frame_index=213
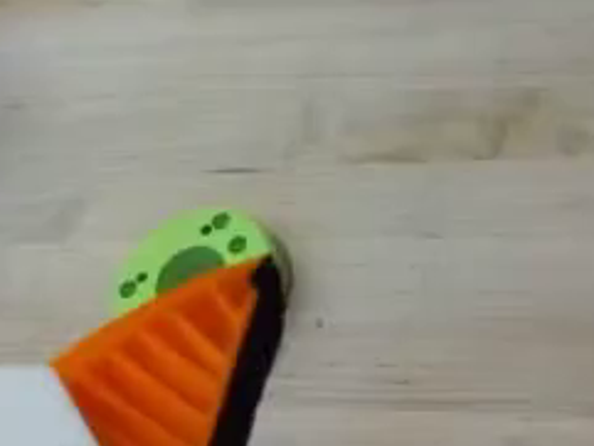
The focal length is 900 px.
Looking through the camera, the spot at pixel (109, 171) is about 558 mm away.
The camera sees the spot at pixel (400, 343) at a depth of 428 mm.
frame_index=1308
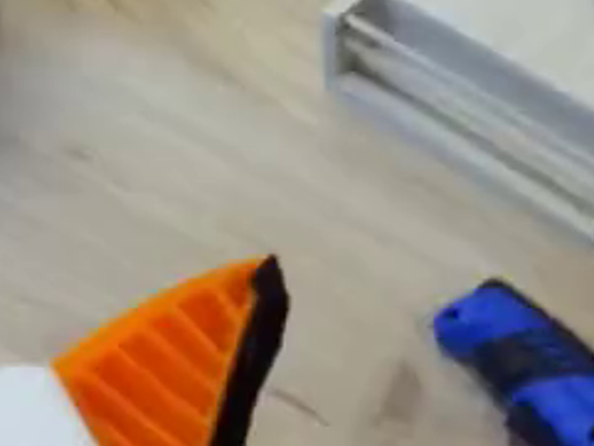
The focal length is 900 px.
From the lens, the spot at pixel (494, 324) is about 382 mm away.
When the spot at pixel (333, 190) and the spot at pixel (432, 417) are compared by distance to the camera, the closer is the spot at pixel (432, 417).
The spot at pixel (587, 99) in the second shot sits 425 mm from the camera.
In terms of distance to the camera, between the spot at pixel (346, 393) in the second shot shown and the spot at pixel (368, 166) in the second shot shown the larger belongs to the spot at pixel (368, 166) in the second shot shown.
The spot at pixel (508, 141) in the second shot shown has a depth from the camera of 460 mm.
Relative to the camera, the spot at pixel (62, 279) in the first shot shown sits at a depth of 528 mm.
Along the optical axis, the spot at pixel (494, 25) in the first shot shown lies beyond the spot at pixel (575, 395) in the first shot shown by 124 mm.
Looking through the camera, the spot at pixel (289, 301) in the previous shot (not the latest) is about 464 mm away.
